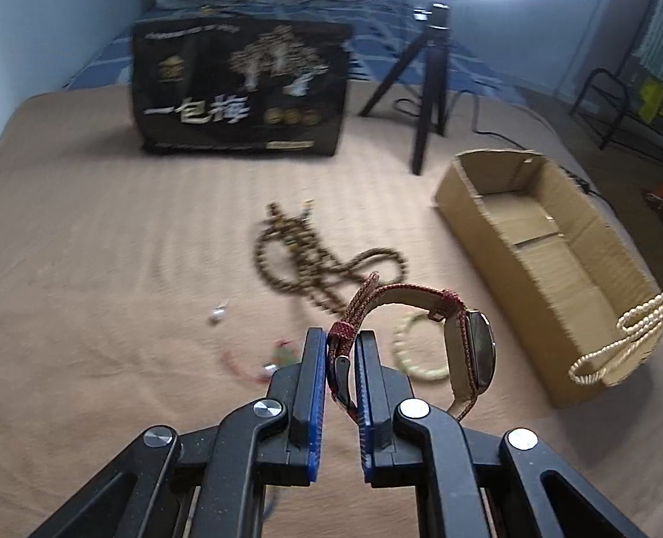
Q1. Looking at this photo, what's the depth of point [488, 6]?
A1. roughly 128.5 centimeters

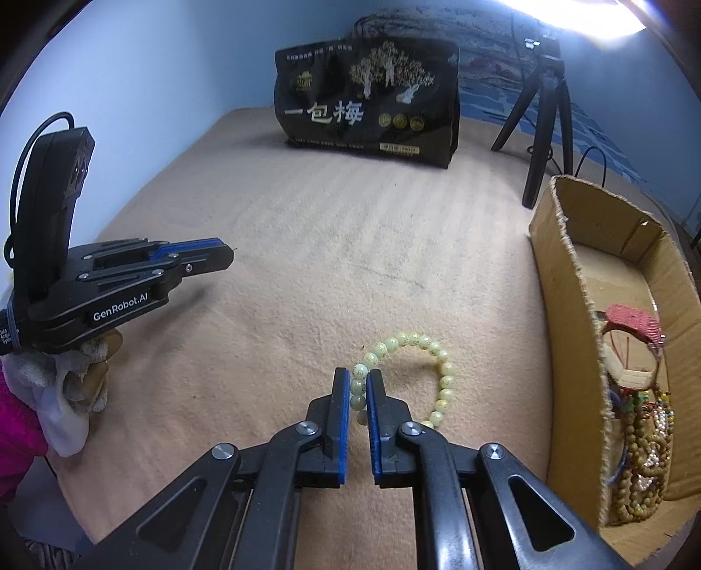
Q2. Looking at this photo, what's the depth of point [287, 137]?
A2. roughly 35.4 centimeters

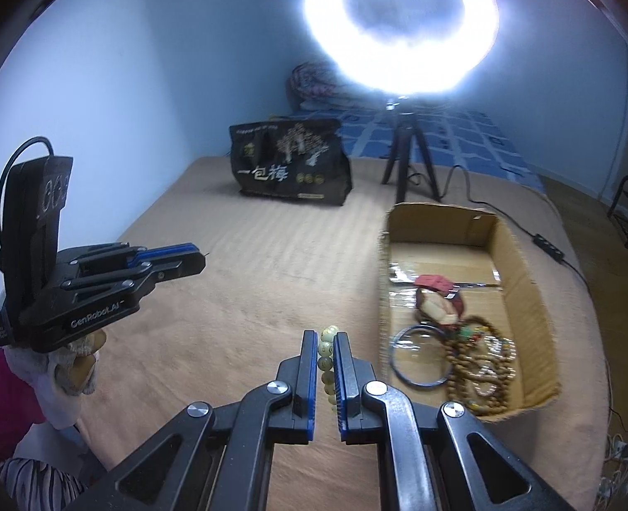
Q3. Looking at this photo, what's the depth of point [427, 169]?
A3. roughly 39.9 centimeters

